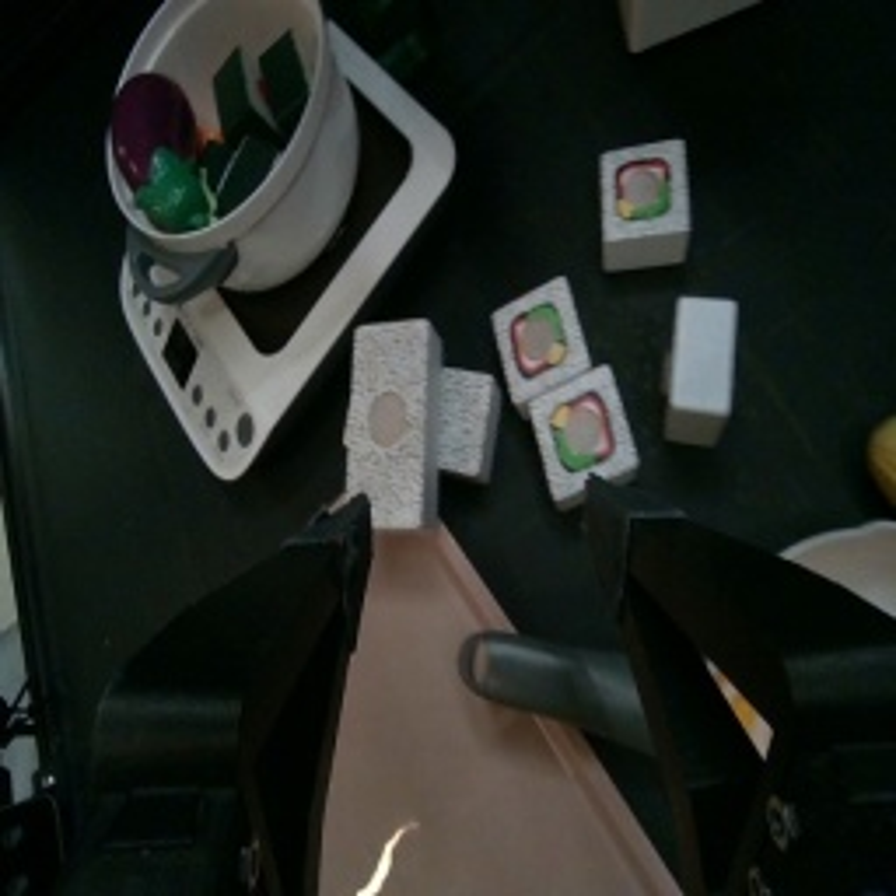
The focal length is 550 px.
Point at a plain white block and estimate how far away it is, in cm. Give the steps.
Position in the image: (701, 365)
Endpoints: (666, 369), (732, 373)
Size in pixels = √((732 - 666)² + (373 - 369)²) = 66 px
Real size ≈ 2.5 cm
Distance = focal length × real size / size in pixels = 550 × 2.5 / 66 = 20.8 cm
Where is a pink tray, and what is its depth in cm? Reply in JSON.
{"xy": [488, 789], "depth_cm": 23.5}
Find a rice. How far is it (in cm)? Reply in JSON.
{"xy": [393, 428], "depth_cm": 25.0}
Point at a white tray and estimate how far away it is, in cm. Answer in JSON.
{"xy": [334, 267], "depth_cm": 29.6}
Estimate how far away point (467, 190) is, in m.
0.307
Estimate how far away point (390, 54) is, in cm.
34.3
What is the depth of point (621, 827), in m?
0.213
